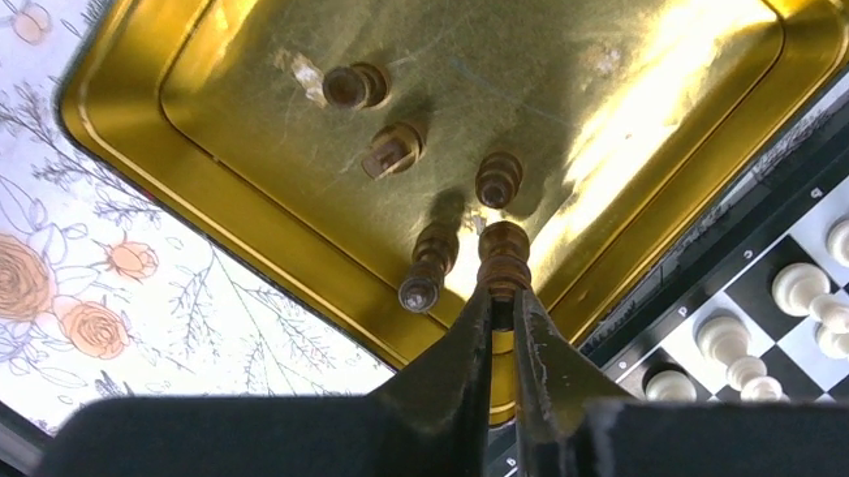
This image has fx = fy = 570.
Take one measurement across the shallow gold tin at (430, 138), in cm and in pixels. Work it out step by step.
True span: about 20.3 cm
Opposite edges: (76, 138), (771, 138)
Span in the image = 771 - 76 = 695 px
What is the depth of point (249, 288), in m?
0.232
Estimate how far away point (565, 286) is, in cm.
22.0
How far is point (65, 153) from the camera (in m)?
0.217
